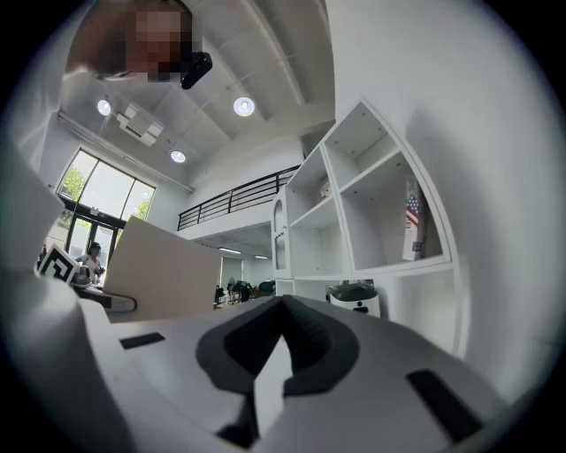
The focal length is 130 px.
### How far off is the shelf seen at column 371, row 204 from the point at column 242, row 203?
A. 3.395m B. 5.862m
A

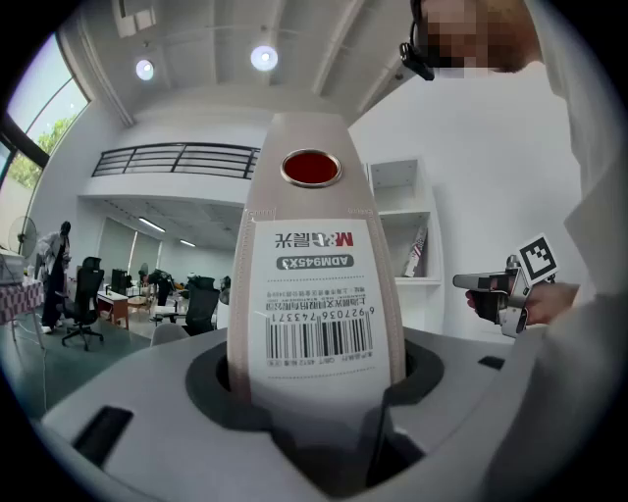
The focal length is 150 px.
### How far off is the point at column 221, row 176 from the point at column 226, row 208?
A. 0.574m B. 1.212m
A

